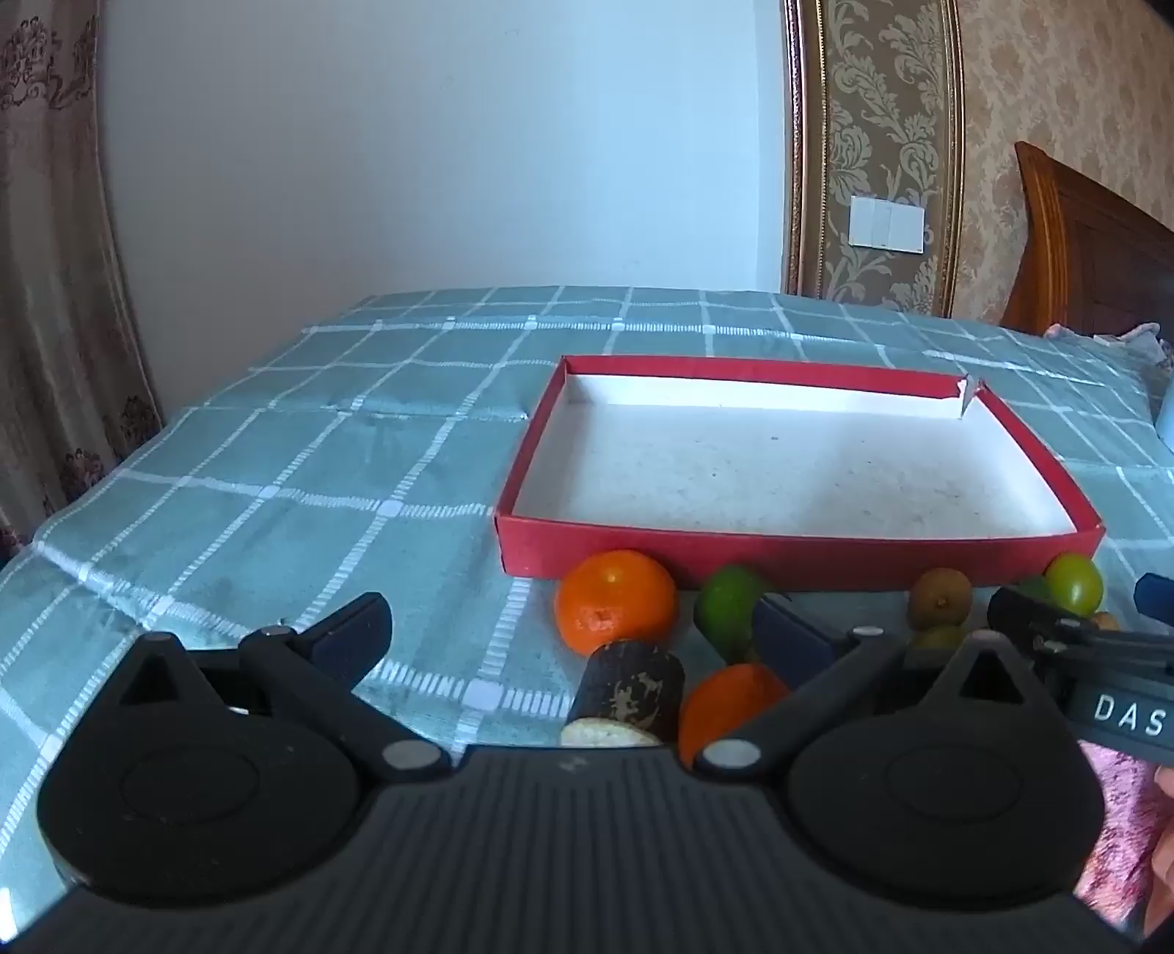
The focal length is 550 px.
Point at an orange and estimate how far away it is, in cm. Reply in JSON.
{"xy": [621, 594], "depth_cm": 18.3}
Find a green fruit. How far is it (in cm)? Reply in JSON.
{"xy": [723, 610], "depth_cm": 18.3}
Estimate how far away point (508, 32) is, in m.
0.658
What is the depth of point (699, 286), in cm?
90.1
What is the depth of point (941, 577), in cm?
18.3
